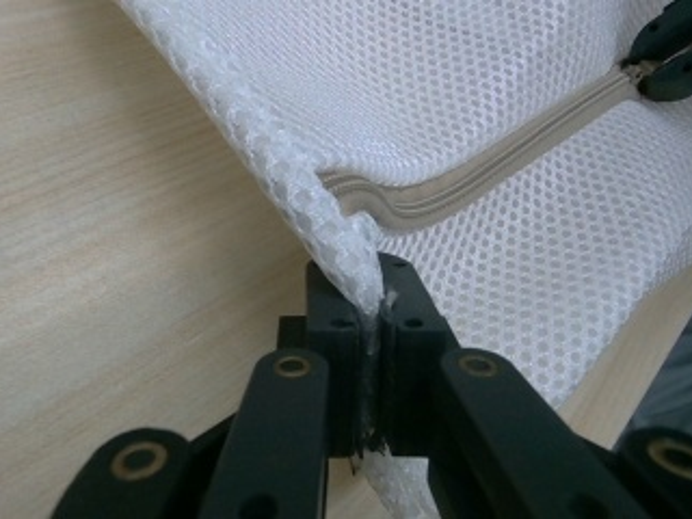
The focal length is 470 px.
Of the pair the spot at <295, 264> and the spot at <478, 368>, the one farther out is the spot at <295, 264>.
The spot at <154, 204> lies at roughly 11.5 centimeters from the camera.
Seen from the camera, the spot at <117, 286> lies at a depth of 10.5 centimeters.
The real-world distance between the spot at <117, 286> and the spot at <660, 202> is approximately 17.6 centimeters.
